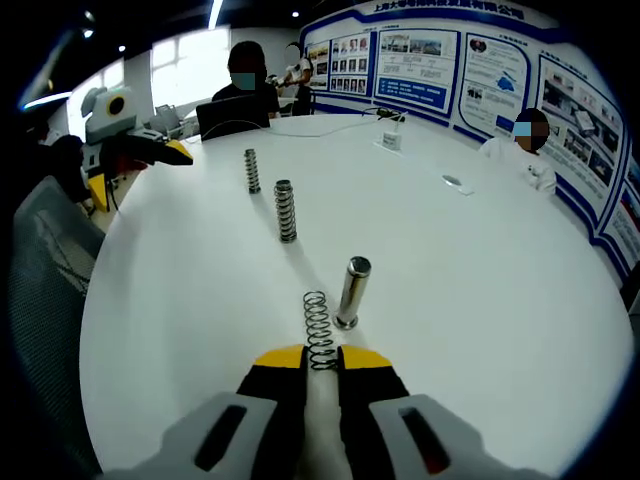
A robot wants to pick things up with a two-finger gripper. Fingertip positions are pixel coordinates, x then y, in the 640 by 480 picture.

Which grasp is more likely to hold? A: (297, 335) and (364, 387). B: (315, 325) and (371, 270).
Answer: B

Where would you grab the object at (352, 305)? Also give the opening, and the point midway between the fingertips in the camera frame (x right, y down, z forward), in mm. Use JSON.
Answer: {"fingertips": [[299, 294], [399, 302]], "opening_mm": 60, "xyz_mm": [16, 30, 118]}

